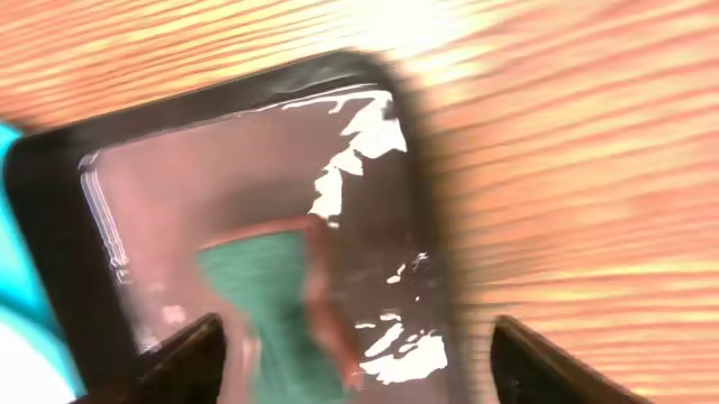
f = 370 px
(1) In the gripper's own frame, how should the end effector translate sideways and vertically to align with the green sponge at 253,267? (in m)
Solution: Go 0.055 m to the left and 0.042 m down.
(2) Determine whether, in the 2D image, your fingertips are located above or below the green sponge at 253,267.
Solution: In the 2D image, the fingertips are below the green sponge at 253,267.
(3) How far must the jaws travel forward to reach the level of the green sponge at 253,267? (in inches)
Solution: Around 3.5 in to go.
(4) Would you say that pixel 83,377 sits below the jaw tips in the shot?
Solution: Yes.
